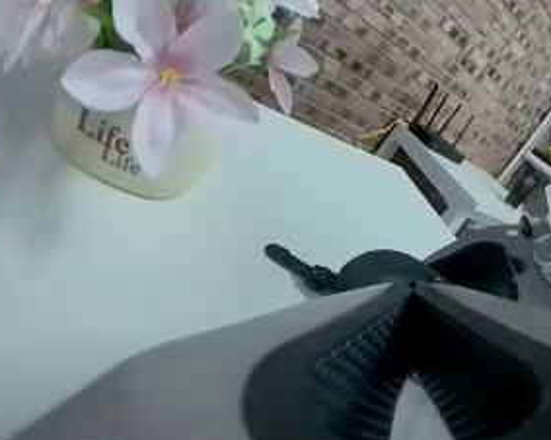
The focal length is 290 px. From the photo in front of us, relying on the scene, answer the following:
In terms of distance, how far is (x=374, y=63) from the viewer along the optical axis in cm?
95.6

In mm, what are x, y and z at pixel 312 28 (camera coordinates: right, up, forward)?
(81, 638, 872)

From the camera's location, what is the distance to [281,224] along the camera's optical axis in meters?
0.28

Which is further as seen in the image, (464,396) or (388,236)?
(388,236)

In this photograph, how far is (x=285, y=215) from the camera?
0.29 m

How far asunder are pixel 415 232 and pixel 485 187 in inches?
33.09

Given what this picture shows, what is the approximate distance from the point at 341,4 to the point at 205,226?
0.95 m

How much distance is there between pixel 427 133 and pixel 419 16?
46.6cm

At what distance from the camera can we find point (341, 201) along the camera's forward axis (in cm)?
36.2

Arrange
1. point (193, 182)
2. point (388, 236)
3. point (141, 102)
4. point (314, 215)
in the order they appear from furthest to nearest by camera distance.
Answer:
point (388, 236) > point (314, 215) > point (193, 182) > point (141, 102)

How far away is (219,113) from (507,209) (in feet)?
3.68

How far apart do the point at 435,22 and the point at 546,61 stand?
0.79 m

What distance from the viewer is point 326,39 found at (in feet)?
2.96

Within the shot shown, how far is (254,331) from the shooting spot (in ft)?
0.27

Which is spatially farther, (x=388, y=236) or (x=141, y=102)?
(x=388, y=236)

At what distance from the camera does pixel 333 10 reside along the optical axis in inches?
32.57

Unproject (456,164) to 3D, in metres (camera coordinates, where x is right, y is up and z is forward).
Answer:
(0.705, 0.199, 1.006)

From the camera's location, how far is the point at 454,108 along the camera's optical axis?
1.10 meters

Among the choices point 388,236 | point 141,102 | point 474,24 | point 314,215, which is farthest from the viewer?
point 474,24

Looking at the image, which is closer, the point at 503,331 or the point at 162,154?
the point at 503,331

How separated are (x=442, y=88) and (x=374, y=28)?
1.429ft

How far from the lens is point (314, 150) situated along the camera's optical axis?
428 millimetres

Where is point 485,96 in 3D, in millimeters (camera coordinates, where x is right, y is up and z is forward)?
(969, 567, 1056)
